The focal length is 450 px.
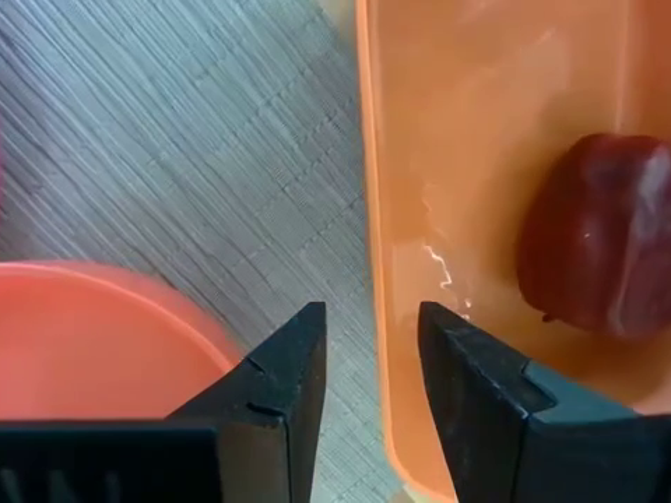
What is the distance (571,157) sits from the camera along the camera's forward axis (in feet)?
0.604

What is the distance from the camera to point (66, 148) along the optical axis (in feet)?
0.609

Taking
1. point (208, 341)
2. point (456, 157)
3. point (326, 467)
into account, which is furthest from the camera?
point (326, 467)

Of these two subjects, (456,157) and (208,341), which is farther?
(456,157)

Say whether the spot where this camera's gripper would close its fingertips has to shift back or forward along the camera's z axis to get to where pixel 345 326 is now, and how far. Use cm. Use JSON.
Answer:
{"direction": "forward", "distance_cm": 10.2}

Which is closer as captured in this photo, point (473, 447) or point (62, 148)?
point (473, 447)

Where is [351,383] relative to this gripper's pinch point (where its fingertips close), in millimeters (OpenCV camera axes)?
(-5, 44, 108)

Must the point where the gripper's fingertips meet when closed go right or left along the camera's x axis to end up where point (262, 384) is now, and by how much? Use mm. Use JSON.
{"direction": "left", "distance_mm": 23}

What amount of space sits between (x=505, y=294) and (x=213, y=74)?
0.158m

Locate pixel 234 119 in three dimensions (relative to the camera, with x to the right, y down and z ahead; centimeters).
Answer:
(-4.2, -5.5, 18.8)

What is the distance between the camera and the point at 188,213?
0.195 m

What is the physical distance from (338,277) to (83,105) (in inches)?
4.98

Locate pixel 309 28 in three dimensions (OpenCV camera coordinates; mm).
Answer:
(-10, -90, 184)

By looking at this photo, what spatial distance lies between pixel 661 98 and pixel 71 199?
25.2cm

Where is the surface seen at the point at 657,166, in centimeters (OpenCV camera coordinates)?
(11.5, -3.0, 15.9)

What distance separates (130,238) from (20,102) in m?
0.067

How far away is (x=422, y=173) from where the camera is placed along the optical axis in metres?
0.196

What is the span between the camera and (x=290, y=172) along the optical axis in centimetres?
19.5

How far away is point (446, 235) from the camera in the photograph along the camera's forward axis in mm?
201

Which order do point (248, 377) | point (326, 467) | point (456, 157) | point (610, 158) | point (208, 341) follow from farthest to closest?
1. point (326, 467)
2. point (456, 157)
3. point (610, 158)
4. point (208, 341)
5. point (248, 377)

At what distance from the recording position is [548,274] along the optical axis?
7.09 inches

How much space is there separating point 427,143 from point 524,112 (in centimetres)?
4.5

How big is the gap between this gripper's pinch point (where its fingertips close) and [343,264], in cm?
9.7

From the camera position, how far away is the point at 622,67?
19.5 cm

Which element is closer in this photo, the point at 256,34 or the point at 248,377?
the point at 248,377

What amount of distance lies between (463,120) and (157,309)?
0.466 feet

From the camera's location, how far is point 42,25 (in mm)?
176
